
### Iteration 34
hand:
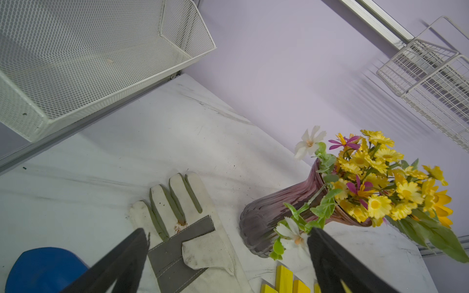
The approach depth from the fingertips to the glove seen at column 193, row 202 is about 0.185 m.
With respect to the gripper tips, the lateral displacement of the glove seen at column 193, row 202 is 0.076 m to the left.

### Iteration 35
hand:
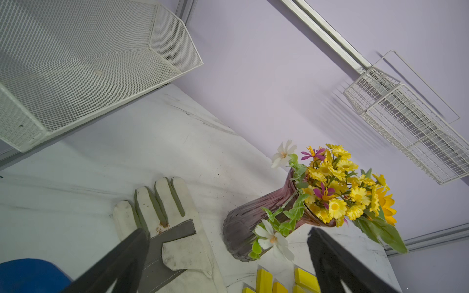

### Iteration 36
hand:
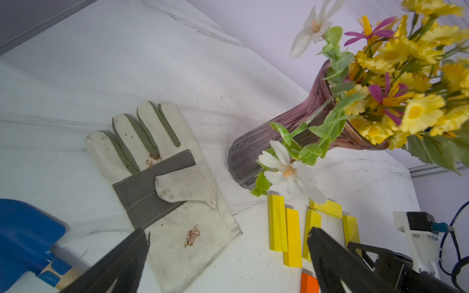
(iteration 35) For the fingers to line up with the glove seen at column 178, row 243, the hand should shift 0.097 m to the left.

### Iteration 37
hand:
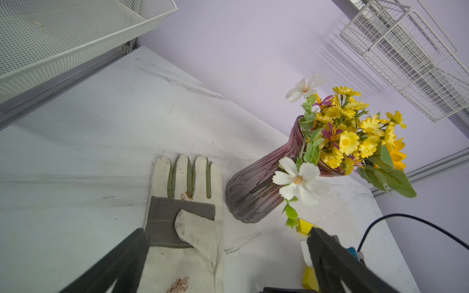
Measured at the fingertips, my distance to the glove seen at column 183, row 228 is 0.214 m.
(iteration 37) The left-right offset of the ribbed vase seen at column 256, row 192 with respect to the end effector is 0.048 m to the right.
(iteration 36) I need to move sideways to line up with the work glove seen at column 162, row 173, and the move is 0.108 m to the left.
